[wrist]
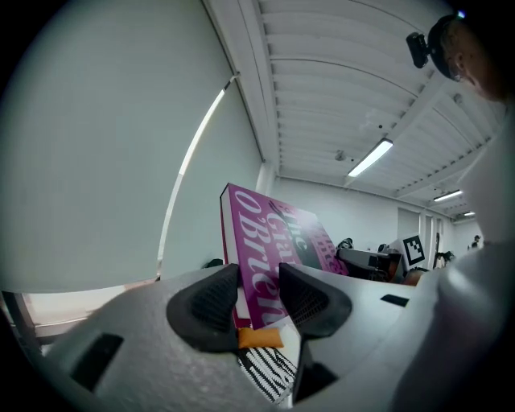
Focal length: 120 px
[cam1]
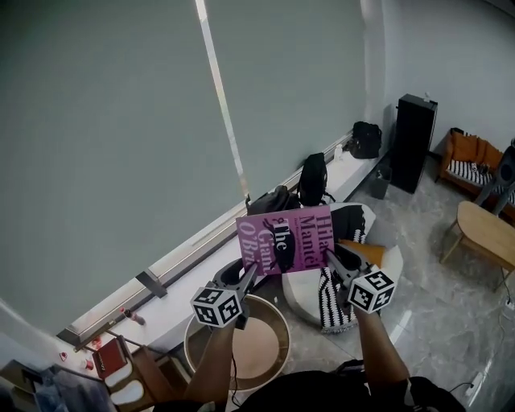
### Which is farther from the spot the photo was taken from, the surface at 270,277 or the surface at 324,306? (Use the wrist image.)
That would be the surface at 270,277.

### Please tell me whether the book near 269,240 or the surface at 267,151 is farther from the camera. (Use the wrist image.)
Probably the surface at 267,151.

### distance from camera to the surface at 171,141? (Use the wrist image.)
It's 54.0 centimeters away.

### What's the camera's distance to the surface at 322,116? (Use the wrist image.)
Its depth is about 152.1 centimeters.

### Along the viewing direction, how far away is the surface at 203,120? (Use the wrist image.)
Maybe 71.1 centimeters.

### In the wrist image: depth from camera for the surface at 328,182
It's about 305.2 centimeters away.

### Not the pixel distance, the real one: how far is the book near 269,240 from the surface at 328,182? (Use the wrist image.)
Looks like 359.4 centimeters.

